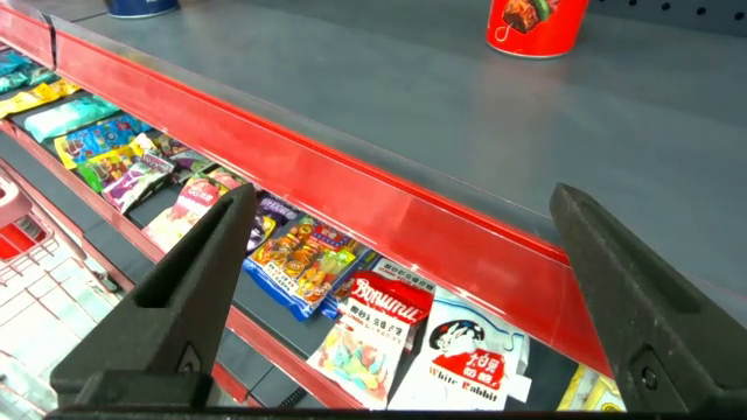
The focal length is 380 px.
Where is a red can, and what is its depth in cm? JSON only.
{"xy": [532, 25], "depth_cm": 26.4}
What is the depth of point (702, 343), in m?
0.069
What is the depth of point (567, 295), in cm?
15.2
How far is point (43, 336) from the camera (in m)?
1.020
